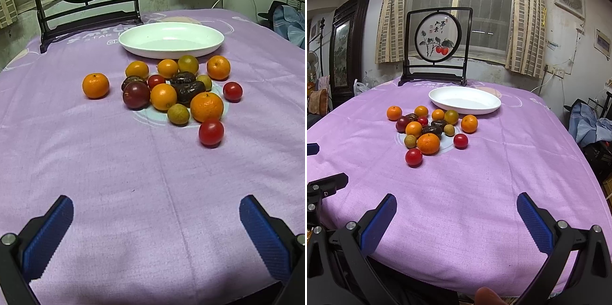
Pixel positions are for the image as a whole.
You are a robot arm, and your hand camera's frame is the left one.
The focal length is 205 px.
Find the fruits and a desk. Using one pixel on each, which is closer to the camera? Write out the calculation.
Fruits: at (172, 90), depth ≈ 27.6 cm
Desk: at (122, 179), depth ≈ 21.0 cm
Comparison: 21.0 < 27.6
Answer: desk
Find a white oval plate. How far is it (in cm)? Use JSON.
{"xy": [202, 49], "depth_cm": 37.1}
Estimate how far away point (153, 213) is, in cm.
17.9
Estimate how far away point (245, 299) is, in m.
0.11
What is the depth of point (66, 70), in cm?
41.8
